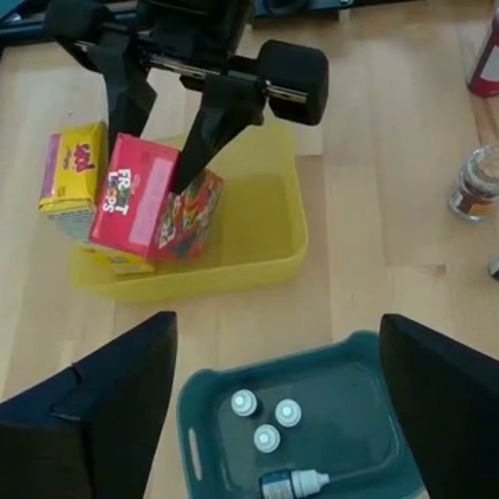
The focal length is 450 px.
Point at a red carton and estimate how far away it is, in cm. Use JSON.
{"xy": [153, 222], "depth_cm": 27.7}
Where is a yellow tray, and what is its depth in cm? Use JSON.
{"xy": [254, 250], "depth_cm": 40.0}
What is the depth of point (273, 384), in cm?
34.6
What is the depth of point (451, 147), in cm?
40.9
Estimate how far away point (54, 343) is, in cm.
39.5
